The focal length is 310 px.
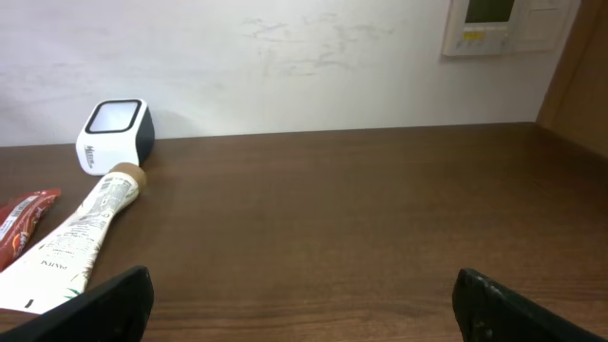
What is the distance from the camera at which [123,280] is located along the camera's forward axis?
81mm

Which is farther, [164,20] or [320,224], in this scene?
[164,20]

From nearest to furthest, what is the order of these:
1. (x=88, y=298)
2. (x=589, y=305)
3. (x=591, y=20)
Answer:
(x=88, y=298) < (x=589, y=305) < (x=591, y=20)

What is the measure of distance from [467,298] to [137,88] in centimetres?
62.2

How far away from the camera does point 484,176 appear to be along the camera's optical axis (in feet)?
1.563

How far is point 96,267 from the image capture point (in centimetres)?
32.6

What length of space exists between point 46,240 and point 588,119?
2.771 feet

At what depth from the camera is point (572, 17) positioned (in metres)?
0.557

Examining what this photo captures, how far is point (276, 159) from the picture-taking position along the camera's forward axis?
53.7 cm

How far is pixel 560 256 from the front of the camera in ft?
1.075

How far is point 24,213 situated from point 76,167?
0.556 ft

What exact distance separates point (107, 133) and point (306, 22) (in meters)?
0.372

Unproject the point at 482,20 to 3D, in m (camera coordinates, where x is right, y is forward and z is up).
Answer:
(0.324, 0.546, 0.267)

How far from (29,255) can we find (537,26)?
2.696 ft

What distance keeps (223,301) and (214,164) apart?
11.08 inches

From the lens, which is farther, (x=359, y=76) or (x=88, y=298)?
(x=359, y=76)

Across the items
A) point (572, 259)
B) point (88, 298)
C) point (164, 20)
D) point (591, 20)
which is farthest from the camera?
point (591, 20)

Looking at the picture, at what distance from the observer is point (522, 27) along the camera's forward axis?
558 millimetres

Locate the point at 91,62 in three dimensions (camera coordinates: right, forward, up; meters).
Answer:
(-0.367, 0.534, 0.188)

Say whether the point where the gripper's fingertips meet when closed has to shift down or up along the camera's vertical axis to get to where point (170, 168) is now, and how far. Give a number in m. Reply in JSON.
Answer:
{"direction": "up", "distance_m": 0.037}

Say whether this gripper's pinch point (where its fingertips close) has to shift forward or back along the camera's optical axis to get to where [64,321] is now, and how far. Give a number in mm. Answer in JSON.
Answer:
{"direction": "back", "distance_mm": 33}

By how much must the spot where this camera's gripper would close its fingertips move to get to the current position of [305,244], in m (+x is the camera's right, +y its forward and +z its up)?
(0.005, 0.257, -0.050)

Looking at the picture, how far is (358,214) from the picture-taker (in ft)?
1.305

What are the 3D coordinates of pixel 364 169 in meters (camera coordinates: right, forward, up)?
(0.102, 0.500, 0.000)

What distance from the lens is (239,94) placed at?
0.588 metres

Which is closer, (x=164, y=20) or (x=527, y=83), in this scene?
(x=164, y=20)

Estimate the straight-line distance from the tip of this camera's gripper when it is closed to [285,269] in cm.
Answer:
23.5
